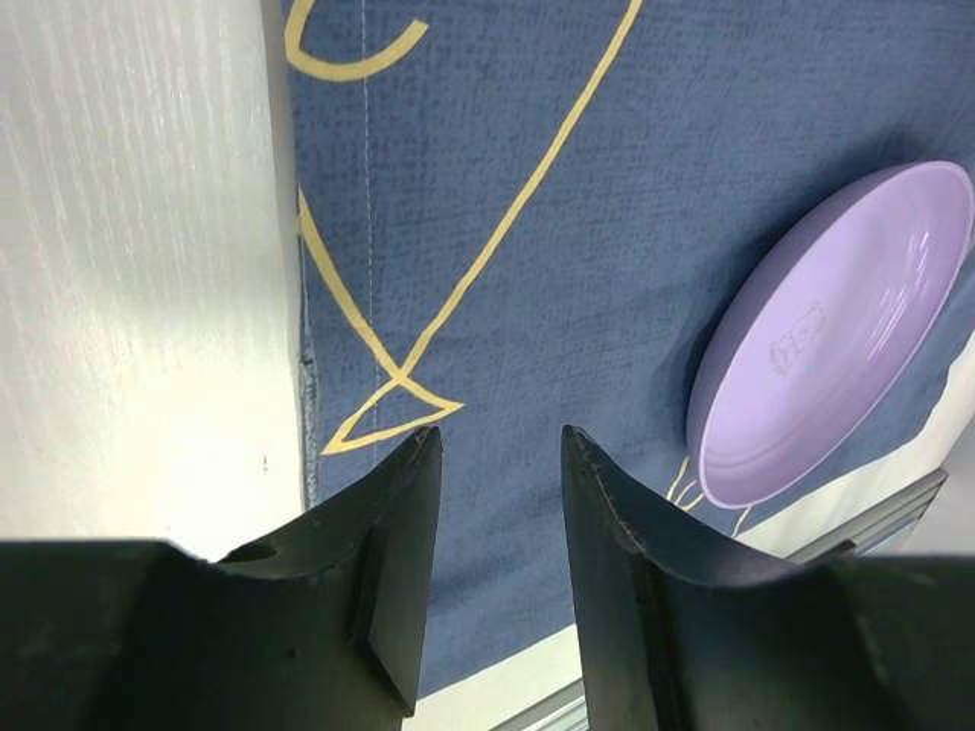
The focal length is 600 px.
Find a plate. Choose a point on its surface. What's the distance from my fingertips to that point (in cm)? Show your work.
Where the fingertips would meet: pixel (499, 443), depth ≈ 14.9 cm
Plate: pixel (824, 326), depth ≈ 33.3 cm
Ahead = object depth - fingertip depth = 33.3 - 14.9 = 18.4 cm
Right of the fingertips ≈ 18.5 cm
Down from the fingertips ≈ -4.2 cm
Straight-line distance = sqrt(ahead^2 + right^2 + down^2) = sqrt(18.4^2 + 18.5^2 + (-4.2)^2) = 26.4 cm
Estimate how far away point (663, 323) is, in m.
0.251
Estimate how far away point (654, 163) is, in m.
0.205
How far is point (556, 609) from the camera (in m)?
0.327
